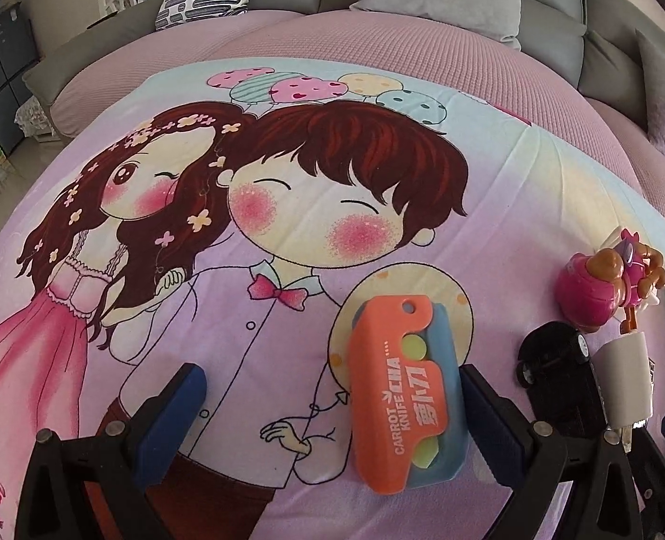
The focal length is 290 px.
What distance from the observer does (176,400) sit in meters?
0.080

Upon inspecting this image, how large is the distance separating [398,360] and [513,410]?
0.142ft

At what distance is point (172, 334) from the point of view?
11.1cm

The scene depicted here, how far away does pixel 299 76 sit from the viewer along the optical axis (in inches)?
8.80

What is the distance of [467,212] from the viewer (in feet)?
0.466

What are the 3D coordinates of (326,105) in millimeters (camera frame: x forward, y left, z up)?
(189, 4, 121)

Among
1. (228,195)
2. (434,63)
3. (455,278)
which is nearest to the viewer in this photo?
(455,278)

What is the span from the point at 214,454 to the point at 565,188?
0.885 feet

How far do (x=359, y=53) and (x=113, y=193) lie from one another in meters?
0.324

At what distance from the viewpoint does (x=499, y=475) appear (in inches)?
2.43

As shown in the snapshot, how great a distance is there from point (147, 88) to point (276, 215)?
0.955 feet

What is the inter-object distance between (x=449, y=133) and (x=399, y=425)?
18.8 centimetres

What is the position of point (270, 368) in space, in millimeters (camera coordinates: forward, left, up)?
(107, 24, -38)

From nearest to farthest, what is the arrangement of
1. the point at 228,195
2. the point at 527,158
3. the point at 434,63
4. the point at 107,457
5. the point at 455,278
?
the point at 107,457, the point at 455,278, the point at 228,195, the point at 527,158, the point at 434,63

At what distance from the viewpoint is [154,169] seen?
6.12 inches

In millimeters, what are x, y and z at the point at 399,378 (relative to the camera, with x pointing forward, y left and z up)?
(88, -22, -35)

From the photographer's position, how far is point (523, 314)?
116 mm

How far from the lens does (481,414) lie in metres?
0.079

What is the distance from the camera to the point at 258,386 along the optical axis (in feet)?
0.339

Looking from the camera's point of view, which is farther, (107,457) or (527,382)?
(527,382)

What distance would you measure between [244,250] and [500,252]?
12.7 centimetres

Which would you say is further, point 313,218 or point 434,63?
point 434,63

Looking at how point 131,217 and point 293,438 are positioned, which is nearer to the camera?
point 293,438
